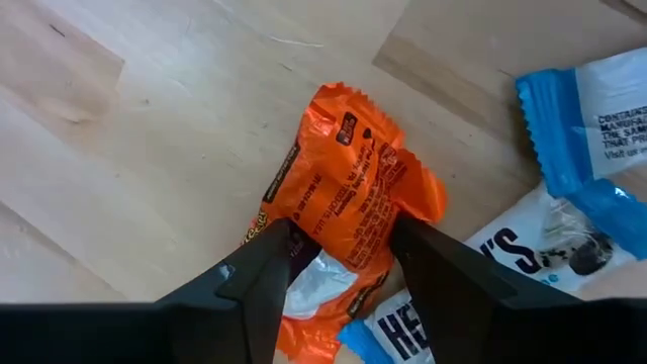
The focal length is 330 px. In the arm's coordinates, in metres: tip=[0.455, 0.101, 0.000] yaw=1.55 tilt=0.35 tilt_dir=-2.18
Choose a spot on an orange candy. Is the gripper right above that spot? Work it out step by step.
Orange candy: pixel (344, 206)
Going straight down, the gripper lands at: (353, 236)
Offset right in the image ≈ 0.000 m
Offset up in the image ≈ 0.013 m
Image right, in the arm's axes = (cos(yaw), sin(yaw)) = (cos(1.55), sin(1.55)) = (0.021, 1.000)
Image up, in the arm's axes = (-sin(yaw), cos(yaw)) = (-1.000, 0.021)
Move = offset right · image right + offset up · image up = 0.000 · (0.021, 1.000) + 0.013 · (-1.000, 0.021) = (-0.013, 0.000) m
New position = tip + move = (0.455, 0.101) + (-0.013, 0.000) = (0.442, 0.101) m
Length of the move = √((-0.013)² + 0.000²) = 0.013 m
Lined up (within 0.02 m)? 0.013 < 0.02, so yes
